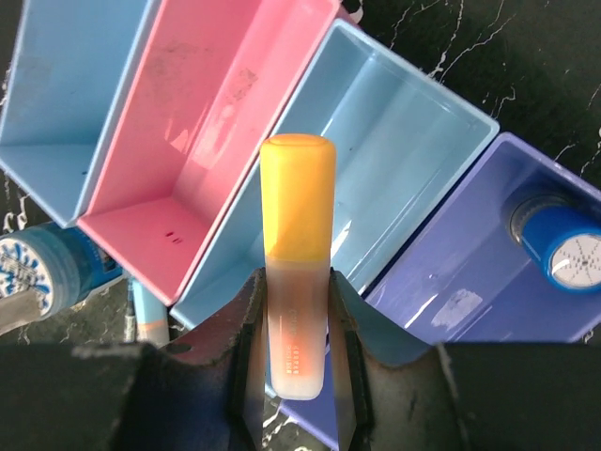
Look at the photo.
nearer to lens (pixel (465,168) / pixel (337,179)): pixel (465,168)
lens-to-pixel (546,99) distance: 18.2 cm
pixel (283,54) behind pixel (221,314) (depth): 11.7 cm
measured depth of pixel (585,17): 16.9 cm
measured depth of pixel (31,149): 23.3 cm
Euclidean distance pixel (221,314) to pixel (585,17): 20.6 cm
